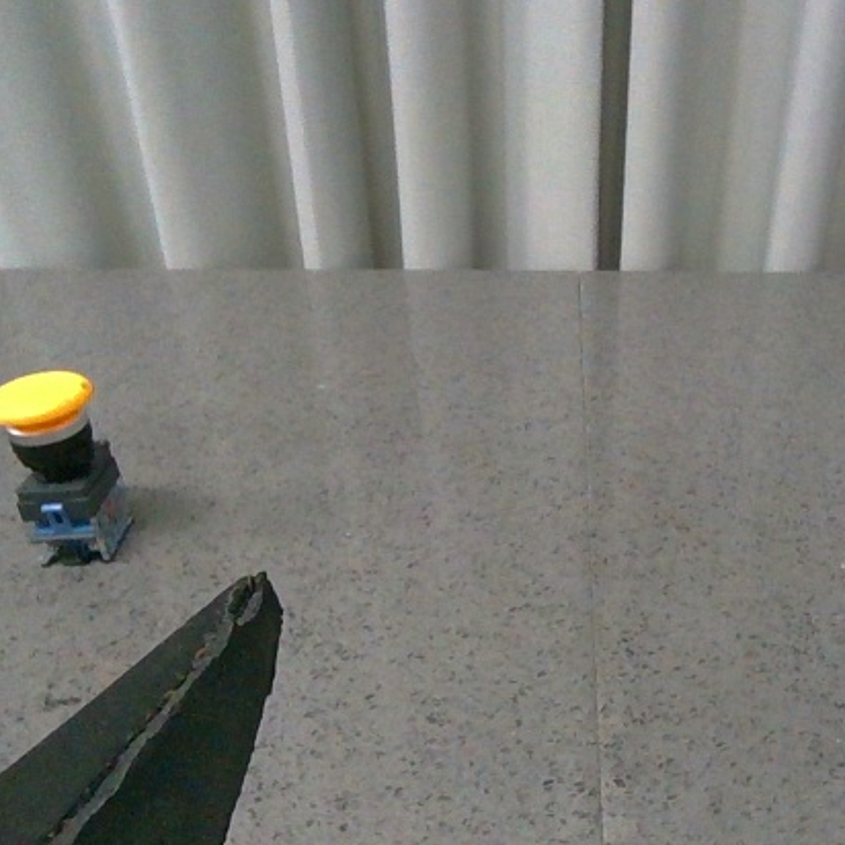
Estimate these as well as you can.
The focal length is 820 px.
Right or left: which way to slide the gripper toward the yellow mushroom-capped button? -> left
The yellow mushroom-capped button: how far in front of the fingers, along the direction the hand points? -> 19.7 centimeters
